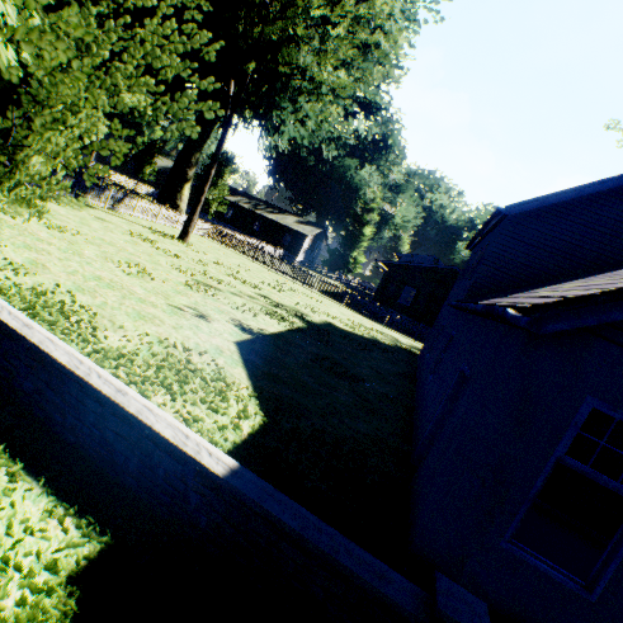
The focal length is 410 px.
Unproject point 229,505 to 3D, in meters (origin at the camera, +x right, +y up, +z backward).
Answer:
(-0.79, -1.83, -3.89)

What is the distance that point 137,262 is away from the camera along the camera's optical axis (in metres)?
14.2

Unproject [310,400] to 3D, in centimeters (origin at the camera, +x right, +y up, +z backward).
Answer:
(-6, -196, -921)

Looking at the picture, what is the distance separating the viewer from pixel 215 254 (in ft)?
87.6

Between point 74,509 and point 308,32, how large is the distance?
2328 centimetres

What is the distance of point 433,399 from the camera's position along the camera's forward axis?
9.97 m

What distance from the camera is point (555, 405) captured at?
5.06 meters

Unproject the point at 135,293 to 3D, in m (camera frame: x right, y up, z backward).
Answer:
(-4.76, 0.48, -10.53)

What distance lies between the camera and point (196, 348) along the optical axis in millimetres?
8888

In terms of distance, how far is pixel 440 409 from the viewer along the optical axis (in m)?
8.39

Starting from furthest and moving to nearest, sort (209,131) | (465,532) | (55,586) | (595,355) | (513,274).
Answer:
(209,131) > (513,274) > (465,532) > (595,355) > (55,586)

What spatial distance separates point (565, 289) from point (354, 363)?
9.14 meters

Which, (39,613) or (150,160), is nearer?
(39,613)

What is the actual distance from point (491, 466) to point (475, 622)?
215 cm

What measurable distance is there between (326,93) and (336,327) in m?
15.4

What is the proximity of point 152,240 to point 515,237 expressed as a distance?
16.1m

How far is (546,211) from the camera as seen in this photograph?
13988 millimetres

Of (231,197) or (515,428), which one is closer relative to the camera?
(515,428)

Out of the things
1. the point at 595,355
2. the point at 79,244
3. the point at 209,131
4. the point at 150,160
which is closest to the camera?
the point at 595,355

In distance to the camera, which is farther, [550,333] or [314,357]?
[314,357]

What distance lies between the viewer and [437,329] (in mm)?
19910

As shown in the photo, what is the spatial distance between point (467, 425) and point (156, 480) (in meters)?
4.00

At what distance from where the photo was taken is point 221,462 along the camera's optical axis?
3.98 metres
